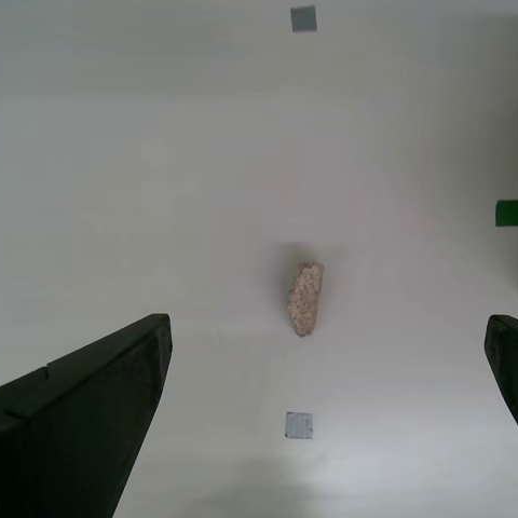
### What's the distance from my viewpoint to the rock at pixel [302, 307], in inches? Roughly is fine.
14 in

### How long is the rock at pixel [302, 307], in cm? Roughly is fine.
6 cm

